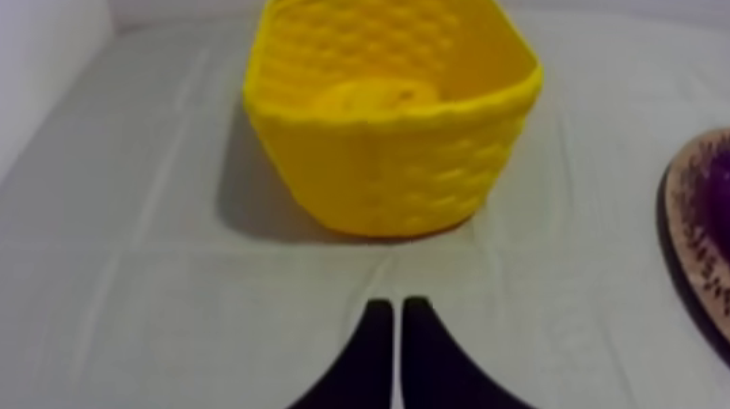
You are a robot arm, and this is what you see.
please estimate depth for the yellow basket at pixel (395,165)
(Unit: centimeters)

30.5cm

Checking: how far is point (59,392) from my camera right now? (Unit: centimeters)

28.6cm

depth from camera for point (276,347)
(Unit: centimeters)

30.9cm

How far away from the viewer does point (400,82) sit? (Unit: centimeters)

50.2cm

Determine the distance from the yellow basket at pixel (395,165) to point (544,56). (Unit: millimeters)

357mm

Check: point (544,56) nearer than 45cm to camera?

no

